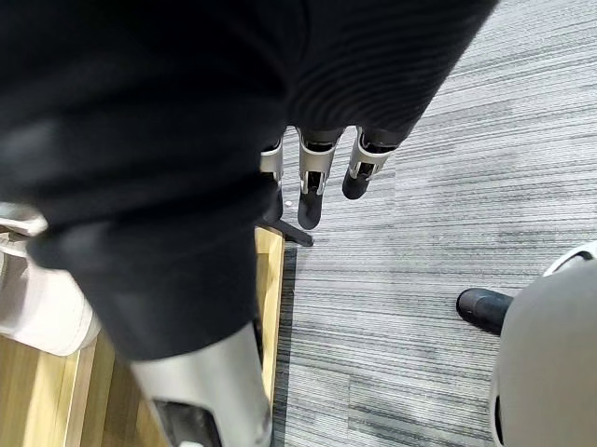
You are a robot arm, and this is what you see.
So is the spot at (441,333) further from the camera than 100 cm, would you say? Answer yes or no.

no

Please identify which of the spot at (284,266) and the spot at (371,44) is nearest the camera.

the spot at (371,44)

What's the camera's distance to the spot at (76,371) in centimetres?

24.5 cm

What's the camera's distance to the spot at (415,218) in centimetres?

53.4 cm

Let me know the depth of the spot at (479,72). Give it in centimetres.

52.5 cm

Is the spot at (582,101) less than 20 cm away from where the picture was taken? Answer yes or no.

no

